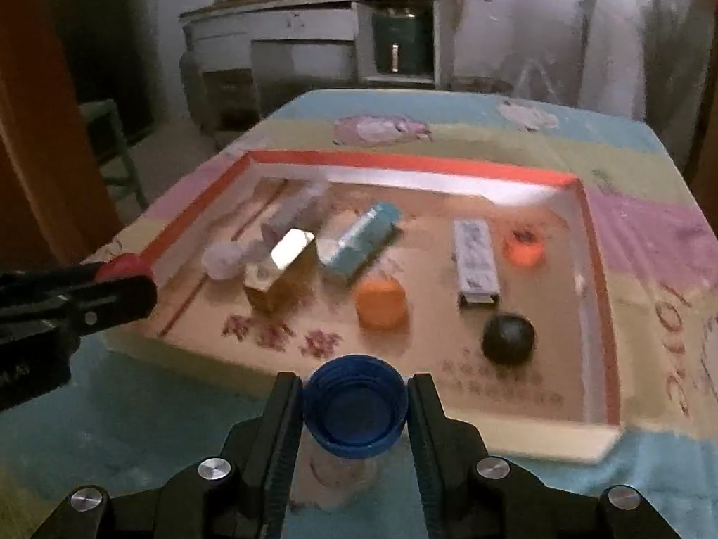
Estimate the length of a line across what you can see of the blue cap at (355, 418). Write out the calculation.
Actual size ≈ 3.1 cm
Endpoints: (355, 354), (355, 458)
Size in the image = 458 − 354 = 104 px
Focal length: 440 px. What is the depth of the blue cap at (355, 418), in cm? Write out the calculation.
Depth = focal length × actual size ÷ size in the image = 440 × 3.1 ÷ 104 = 13.1 cm
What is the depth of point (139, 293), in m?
0.167
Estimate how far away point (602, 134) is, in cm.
47.1
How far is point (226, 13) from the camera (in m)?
1.628
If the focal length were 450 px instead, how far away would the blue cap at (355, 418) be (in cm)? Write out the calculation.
Depth = focal length × actual size ÷ size in the image = 450 × 3.1 ÷ 104 = 13.4 cm
